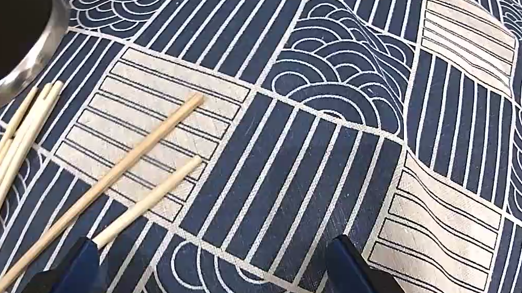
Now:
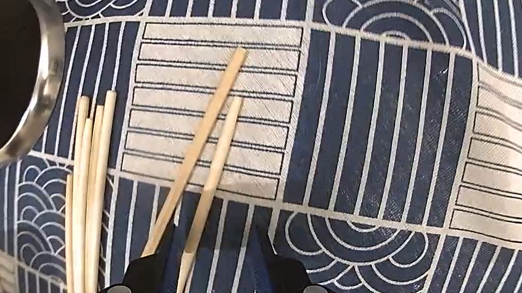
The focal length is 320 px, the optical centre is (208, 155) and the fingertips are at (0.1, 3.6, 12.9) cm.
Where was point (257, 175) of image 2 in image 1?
[165, 196]
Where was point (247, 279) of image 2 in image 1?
out of view
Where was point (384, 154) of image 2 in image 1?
[291, 212]
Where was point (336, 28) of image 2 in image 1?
[279, 96]
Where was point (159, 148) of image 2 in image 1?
[93, 147]
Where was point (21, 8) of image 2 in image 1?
out of view
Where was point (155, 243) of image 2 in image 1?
[56, 229]
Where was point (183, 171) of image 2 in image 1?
[109, 174]
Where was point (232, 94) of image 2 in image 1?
[175, 124]
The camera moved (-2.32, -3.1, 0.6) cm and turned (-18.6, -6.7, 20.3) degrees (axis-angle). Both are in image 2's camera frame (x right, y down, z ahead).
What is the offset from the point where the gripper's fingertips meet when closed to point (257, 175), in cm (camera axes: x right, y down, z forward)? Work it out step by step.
Match in image 1: (165, 196)
Lens distortion: small
Corrected for the turn = (165, 196) rotated by (18.6, 6.7, -20.3) degrees = (201, 99)
Disparity in y = 99 - 175 = -76 px
Pixels from centre = 99 - 155 = -56 px
Depth = (focal length * move down - pixels from centre * move ahead) / disparity = (320 * (-3.1) - (-56) * 0.6) / (-76) = (-992 - (-33.6)) / (-76) = -958.4 / (-76) = 12.6 cm
Right of the camera = (x - centre x) * depth / focal length = (257 - 208) * 12.6 / 320 = 1.9 cm
Down from the camera = (y - centre y) * depth / focal length = (175 - 155) * 12.6 / 320 = 0.8 cm
Offset = (right, down, depth) - fingertips = (1.9, 0.8, 12.6) - (0.1, 3.6, 12.9) = (1.8, -2.8, -0.3) cm
Between the fingers? no
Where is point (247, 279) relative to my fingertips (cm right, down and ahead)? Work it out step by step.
Match in image 1: out of view, so can't triangulate
Estimated depth ≈ 12.9 cm
Right of the camera ≈ 1.7 cm
Down from the camera ≈ 5.3 cm
Offset = (right, down, depth) - fingertips = (1.7, 5.3, 12.9) - (0.1, 3.6, 12.9) = (1.6, 1.7, 0.0) cm
Between the fingers? maybe
